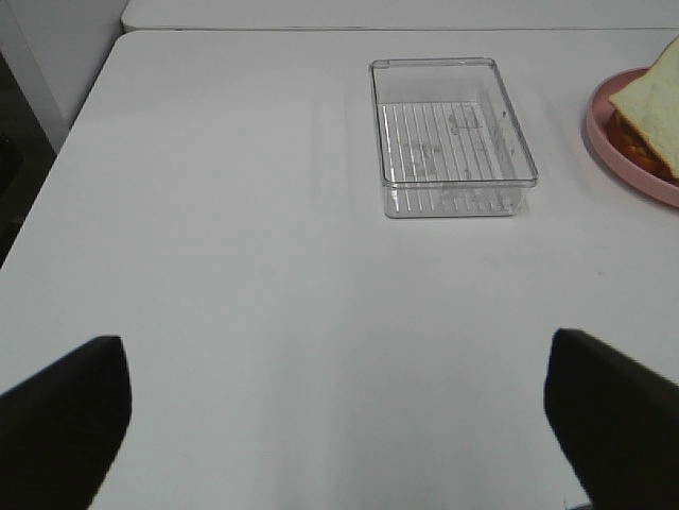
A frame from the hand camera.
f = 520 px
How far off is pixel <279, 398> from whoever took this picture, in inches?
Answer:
approximately 15 inches
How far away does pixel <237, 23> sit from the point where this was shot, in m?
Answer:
approximately 0.70 meters
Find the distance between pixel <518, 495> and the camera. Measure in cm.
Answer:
approximately 33 centimeters
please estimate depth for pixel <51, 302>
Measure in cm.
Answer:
approximately 42 centimeters
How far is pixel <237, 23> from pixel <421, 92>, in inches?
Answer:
approximately 11 inches
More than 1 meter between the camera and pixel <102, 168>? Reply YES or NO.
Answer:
NO
